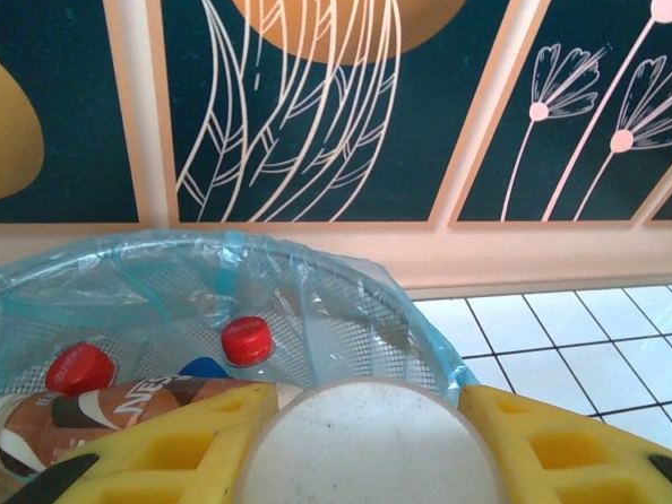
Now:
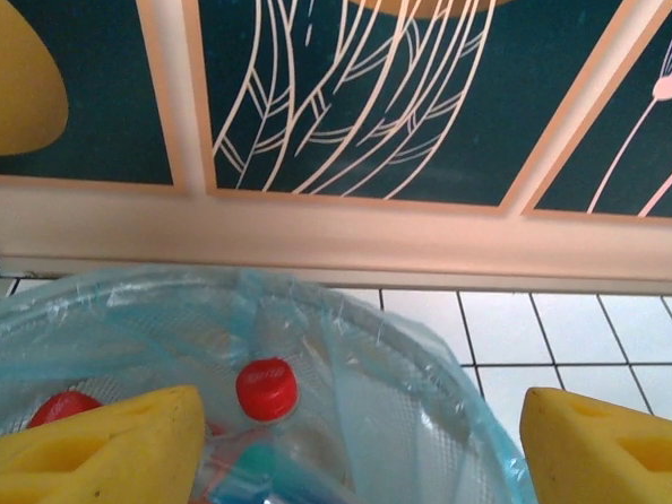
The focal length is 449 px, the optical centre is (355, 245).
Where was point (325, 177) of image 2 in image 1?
[277, 205]
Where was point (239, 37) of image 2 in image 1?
[199, 86]
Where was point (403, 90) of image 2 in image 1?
[336, 124]
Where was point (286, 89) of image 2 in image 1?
[240, 128]
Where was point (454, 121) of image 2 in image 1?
[380, 148]
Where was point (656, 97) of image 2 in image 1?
[533, 119]
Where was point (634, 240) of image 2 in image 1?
[543, 243]
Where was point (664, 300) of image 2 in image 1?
[577, 293]
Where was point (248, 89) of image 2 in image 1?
[207, 129]
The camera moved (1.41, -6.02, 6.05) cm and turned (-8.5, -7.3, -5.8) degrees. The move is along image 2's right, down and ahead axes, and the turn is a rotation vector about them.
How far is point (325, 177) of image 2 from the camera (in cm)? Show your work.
Match in image 1: (277, 205)
Lens distortion: small
Without the rotation = (277, 205) rotated by (8.5, 7.3, 5.8) degrees = (342, 133)
Parallax in y = 133 - 177 = -44 px
Pixels from centre = 133 - 245 = -112 px
Depth = (focal length · move down - pixels from centre · move ahead) / parallax = (449 · (-6.02) - (-112) · 6.05) / (-44) = (-2702.98 - (-677.6)) / (-44) = -2025.38 / (-44) = 46.0 cm
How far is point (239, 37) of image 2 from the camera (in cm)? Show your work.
Match in image 1: (199, 86)
Lens distortion: small
Without the rotation = (199, 86) rotated by (8.5, 7.3, 5.8) degrees = (273, 0)
Parallax in y = 0 - 37 = -37 px
Pixels from centre = 0 - 245 = -245 px
Depth = (focal length · move down - pixels from centre · move ahead) / parallax = (449 · (-6.02) - (-245) · 6.05) / (-37) = (-2702.98 - (-1482.25)) / (-37) = -1220.73 / (-37) = 33.0 cm
